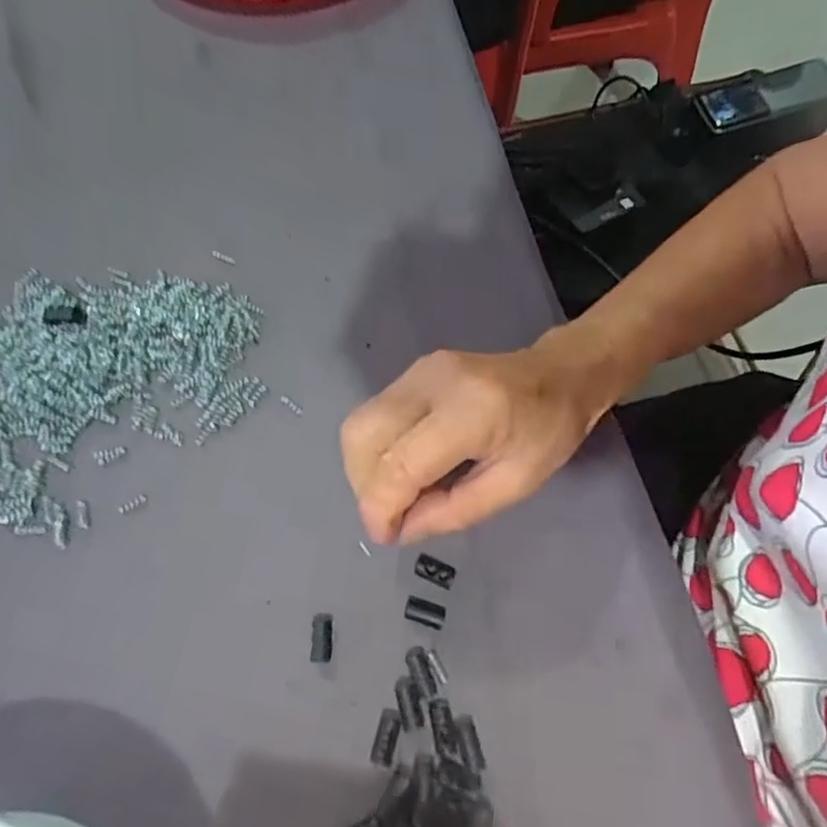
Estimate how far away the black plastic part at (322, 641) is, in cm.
28.9
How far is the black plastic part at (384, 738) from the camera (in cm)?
26.7
